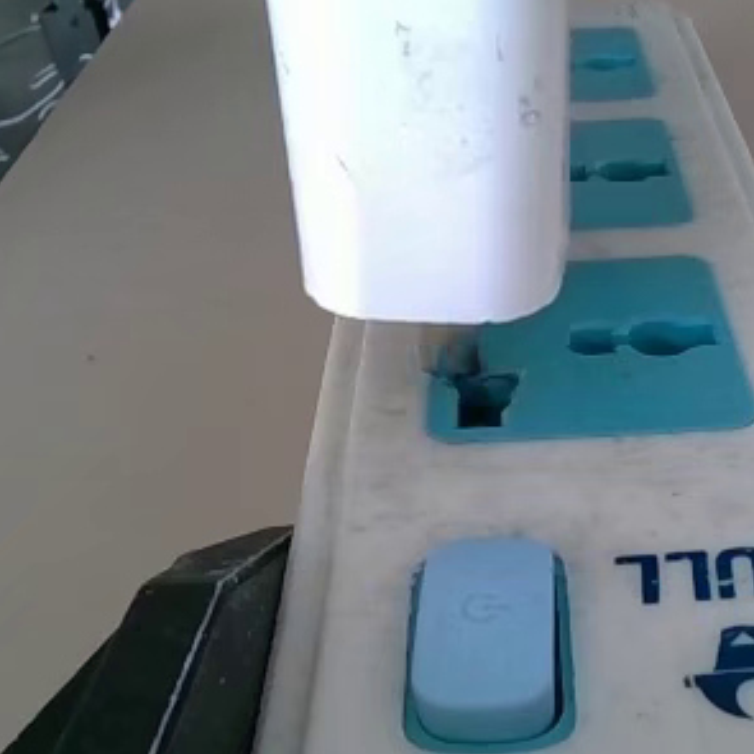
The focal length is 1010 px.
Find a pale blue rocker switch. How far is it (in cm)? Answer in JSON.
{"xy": [481, 637], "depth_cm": 7.6}
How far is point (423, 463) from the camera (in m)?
0.096
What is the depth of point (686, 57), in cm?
16.7
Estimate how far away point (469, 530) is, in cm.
8.9
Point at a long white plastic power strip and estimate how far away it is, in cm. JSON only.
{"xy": [591, 619], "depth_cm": 8.1}
